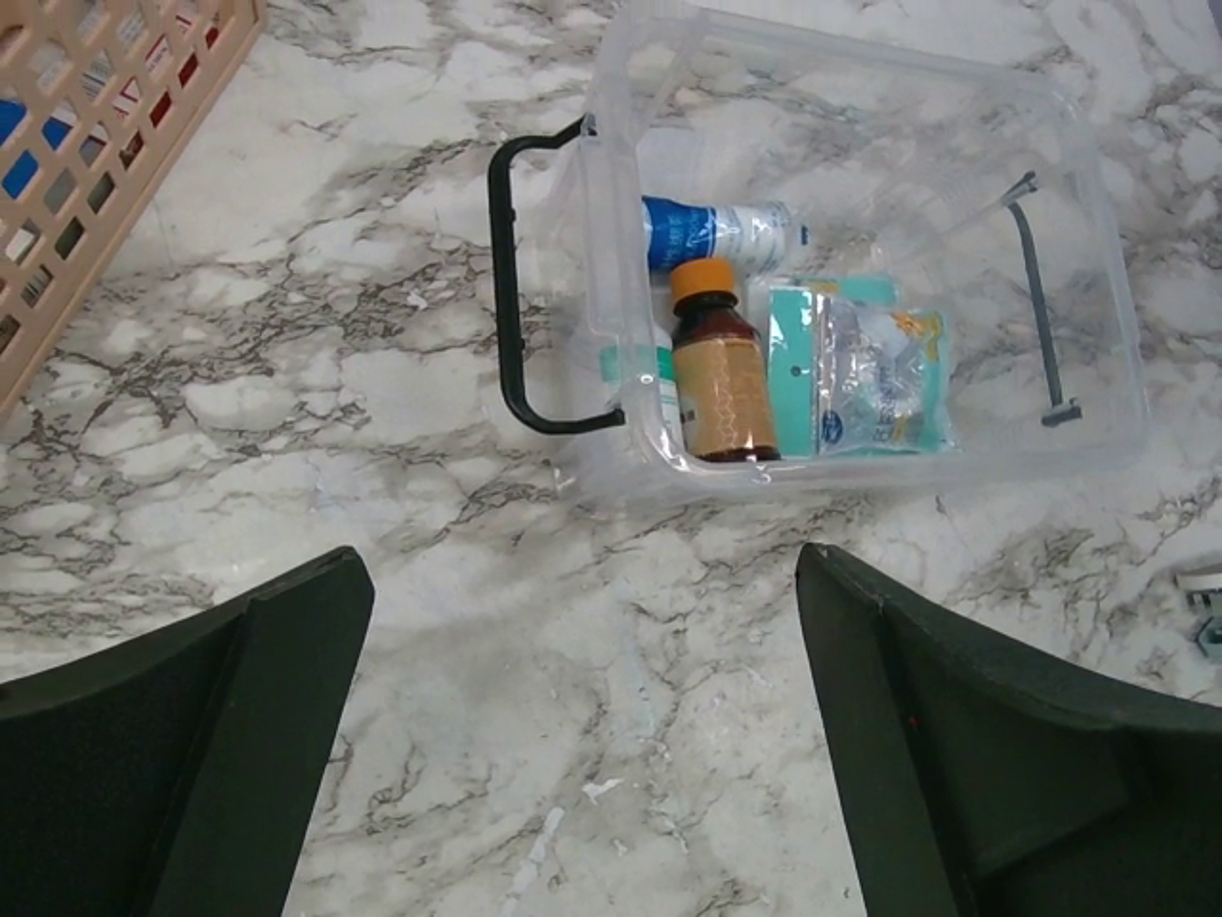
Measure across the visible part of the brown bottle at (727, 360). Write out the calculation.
Physical span: about 3.7 cm
Endpoints: (676, 369), (761, 355)
Span in the image = sqrt((761 - 676)^2 + (369 - 355)^2) = 86 px
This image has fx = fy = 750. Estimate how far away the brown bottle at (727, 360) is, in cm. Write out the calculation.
Distance from the camera = focal length * physical span / span in the image = 750 * 3.7 / 86 = 32.3 cm
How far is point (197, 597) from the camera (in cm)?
27.8
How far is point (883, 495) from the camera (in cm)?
38.7
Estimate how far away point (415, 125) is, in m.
0.341
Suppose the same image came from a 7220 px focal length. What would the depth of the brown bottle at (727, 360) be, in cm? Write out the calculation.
Distance from the camera = focal length * physical span / span in the image = 7220 * 3.7 / 86 = 310.6 cm
